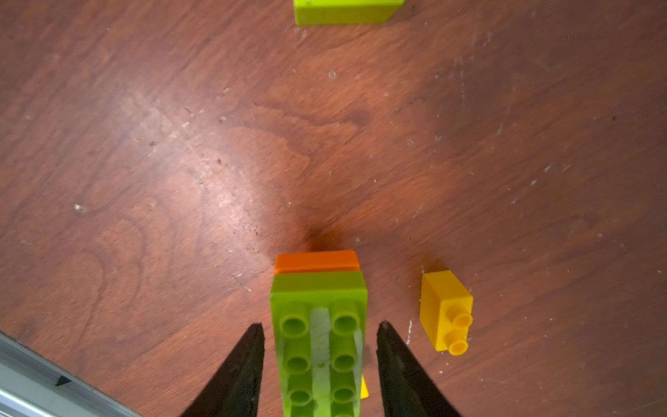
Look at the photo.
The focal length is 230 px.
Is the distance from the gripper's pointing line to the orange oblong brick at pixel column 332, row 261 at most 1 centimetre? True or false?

false

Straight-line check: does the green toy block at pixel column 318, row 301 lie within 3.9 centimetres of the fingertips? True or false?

true

